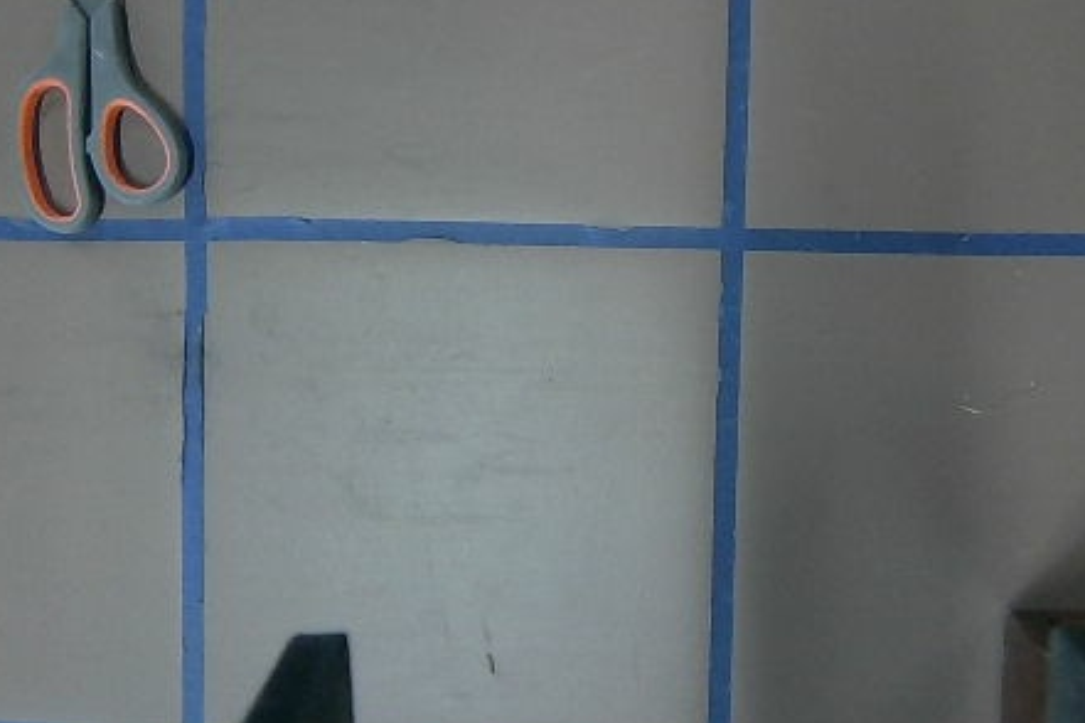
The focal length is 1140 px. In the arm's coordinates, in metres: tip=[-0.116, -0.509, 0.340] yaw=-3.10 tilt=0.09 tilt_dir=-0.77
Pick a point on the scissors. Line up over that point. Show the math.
Scissors: pixel (92, 84)
Spot straight below the gripper: (684, 346)
Gap right in the picture ≈ -0.263 m
Gap up in the picture ≈ 0.120 m
Picture right, in the arm's axes = (cos(yaw), sin(yaw)) = (cos(-3.10), sin(-3.10)) = (-0.999, -0.042)
Picture up, in the arm's axes = (-sin(yaw), cos(yaw)) = (0.042, -0.999)
Move = gap right × picture right + gap up × picture up = -0.263 × (-0.999, -0.042) + 0.120 × (0.042, -0.999) = (0.268, -0.109) m
New position = tip + move = (-0.116, -0.509) + (0.268, -0.109) = (0.152, -0.618) m
Distance to move = √(0.268² + (-0.109)²) = 0.289 m
Lined up already (within 0.02 m)? 0.289 ≥ 0.02, so no
